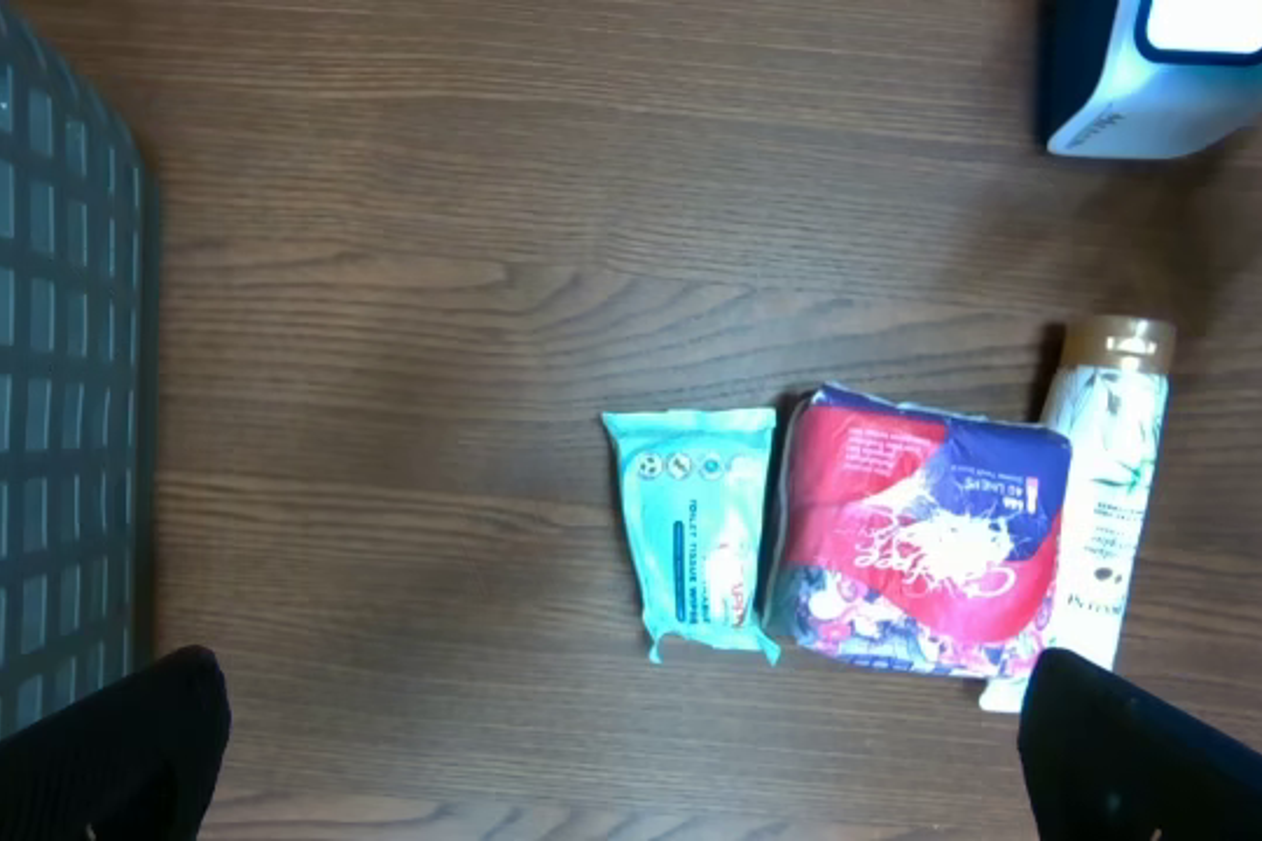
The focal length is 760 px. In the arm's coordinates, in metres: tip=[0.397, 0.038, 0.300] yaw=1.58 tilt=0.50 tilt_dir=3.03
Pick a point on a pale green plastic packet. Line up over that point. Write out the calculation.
Pale green plastic packet: pixel (692, 454)
Where the gripper would land: (569, 508)
Gap right in the image ≈ 0.060 m
Gap up in the image ≈ 0.028 m
Image right, in the arm's axes = (cos(yaw), sin(yaw)) = (cos(1.58), sin(1.58)) = (-0.009, 1.000)
Image up, in the arm's axes = (-sin(yaw), cos(yaw)) = (-1.000, -0.009)
Move = gap right × image right + gap up × image up = 0.060 × (-0.009, 1.000) + 0.028 × (-1.000, -0.009) = (-0.029, 0.060) m
Goal = tip + move = (0.397, 0.038) + (-0.029, 0.060) = (0.368, 0.098) m
Distance to move = √((-0.029)² + 0.060²) = 0.067 m
Already lined up (within 0.02 m)? 0.067 ≥ 0.02, so no
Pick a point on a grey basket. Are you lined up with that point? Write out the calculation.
Grey basket: pixel (8, 195)
Where the gripper would land: (569, 508)
Gap right in the image ≈ -0.193 m
Gap up in the image ≈ 0.115 m
Image right, in the arm's axes = (cos(yaw), sin(yaw)) = (cos(1.58), sin(1.58)) = (-0.009, 1.000)
Image up, in the arm's axes = (-sin(yaw), cos(yaw)) = (-1.000, -0.009)
Move = gap right × image right + gap up × image up = -0.193 × (-0.009, 1.000) + 0.115 × (-1.000, -0.009) = (-0.113, -0.194) m
Goal = tip + move = (0.397, 0.038) + (-0.113, -0.194) = (0.284, -0.156) m
Distance to move = √((-0.113)² + (-0.194)²) = 0.225 m
Lined up (within 0.02 m)? 0.225 ≥ 0.02, so no
